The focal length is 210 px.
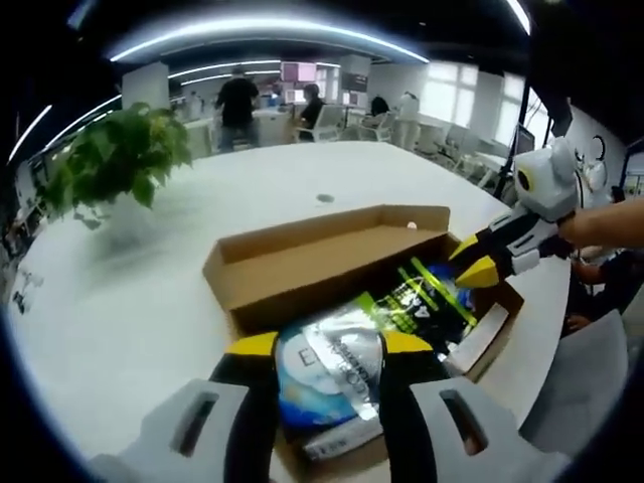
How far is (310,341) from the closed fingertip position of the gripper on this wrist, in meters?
0.088

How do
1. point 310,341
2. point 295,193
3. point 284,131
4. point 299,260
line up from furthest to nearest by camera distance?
point 284,131, point 295,193, point 299,260, point 310,341

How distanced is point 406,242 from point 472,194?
0.605 m

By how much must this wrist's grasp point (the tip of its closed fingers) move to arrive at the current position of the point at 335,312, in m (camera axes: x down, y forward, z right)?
(0.026, 0.091, 0.009)

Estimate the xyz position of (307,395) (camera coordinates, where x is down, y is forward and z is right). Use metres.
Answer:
(0.142, 0.155, -0.020)

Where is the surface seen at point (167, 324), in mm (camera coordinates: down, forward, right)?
(117, 213, -224)

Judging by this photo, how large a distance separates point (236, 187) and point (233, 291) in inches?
17.09

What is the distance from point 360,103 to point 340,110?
4.149ft

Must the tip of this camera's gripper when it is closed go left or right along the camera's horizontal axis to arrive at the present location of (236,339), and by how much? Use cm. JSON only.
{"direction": "left", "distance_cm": 6.8}

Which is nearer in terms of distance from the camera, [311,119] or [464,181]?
[464,181]

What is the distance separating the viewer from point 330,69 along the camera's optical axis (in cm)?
434.7

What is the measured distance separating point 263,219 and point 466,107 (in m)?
5.200

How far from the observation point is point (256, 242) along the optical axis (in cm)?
30.7

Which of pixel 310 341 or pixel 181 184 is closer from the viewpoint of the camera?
pixel 310 341

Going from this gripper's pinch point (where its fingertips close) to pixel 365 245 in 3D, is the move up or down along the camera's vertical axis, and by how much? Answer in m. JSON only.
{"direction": "up", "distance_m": 0.043}

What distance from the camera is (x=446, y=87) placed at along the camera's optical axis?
3.479 metres

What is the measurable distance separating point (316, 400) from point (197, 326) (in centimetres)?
17.8

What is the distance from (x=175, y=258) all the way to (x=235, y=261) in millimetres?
142

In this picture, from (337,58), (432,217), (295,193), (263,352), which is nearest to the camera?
(263,352)

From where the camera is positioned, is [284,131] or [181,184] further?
[284,131]

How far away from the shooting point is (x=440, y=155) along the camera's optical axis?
411.1cm

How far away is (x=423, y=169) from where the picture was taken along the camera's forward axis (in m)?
0.795

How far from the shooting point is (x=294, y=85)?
2.658 metres

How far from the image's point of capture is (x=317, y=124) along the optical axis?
225.8 centimetres

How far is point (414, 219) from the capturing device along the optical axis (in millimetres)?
339

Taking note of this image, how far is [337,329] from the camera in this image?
0.205 metres

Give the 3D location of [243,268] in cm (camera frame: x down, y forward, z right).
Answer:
(3.7, 26.3, -11.4)
